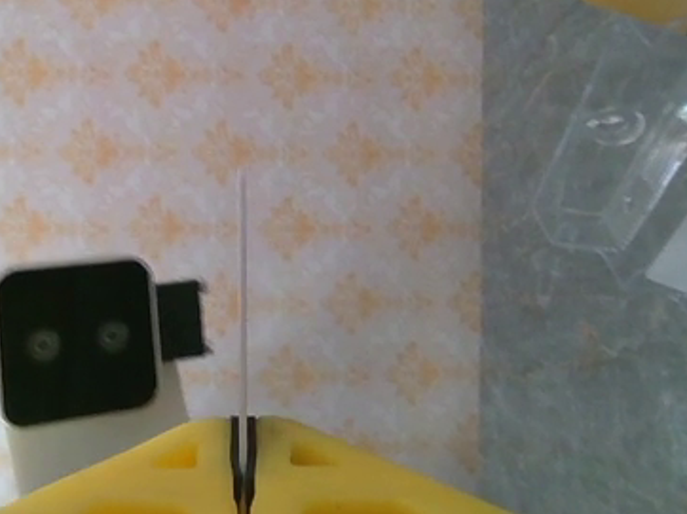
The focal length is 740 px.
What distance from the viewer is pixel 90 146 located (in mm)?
652

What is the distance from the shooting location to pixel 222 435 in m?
0.085

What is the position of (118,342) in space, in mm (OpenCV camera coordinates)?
(-60, 23, 197)

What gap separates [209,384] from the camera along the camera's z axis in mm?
702

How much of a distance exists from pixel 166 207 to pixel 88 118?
0.109 metres

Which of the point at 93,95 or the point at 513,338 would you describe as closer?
the point at 513,338

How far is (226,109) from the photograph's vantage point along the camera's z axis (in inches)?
26.48

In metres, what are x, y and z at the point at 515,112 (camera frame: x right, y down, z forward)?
(0.130, -0.111, 0.579)

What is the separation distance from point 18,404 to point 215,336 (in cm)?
51.3

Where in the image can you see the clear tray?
(640, 162)

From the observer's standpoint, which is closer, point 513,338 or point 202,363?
point 513,338

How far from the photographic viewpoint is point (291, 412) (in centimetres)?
72.0

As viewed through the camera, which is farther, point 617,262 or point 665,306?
point 617,262

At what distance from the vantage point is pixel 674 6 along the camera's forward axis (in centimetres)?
24.9

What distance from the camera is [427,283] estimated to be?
2.376 ft

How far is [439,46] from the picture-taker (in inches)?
27.54

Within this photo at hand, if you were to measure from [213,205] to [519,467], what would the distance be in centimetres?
33.4

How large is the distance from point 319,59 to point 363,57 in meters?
0.041
